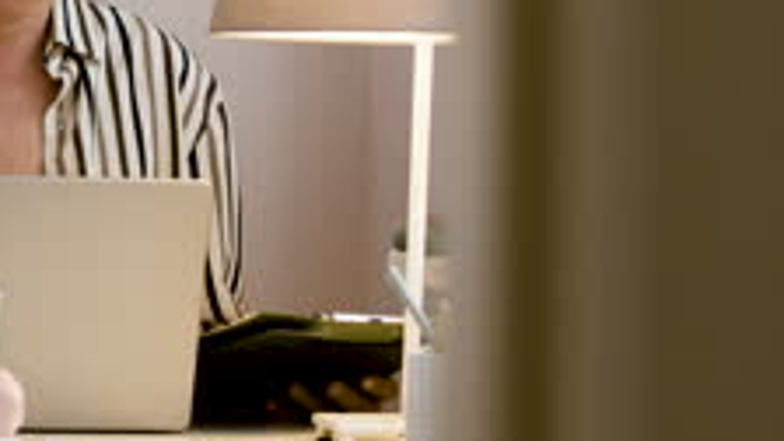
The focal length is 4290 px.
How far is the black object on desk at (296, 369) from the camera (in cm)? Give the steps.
Edge pixels: (196, 370), (402, 367)
Actual span ≈ 16.9 cm
Span in pixels = √((402 − 196)² + (370 − 367)²) = 206 px
Distance = focal length × actual span ÷ span in pixels = 4290 × 16.9 ÷ 206 = 351.9 cm
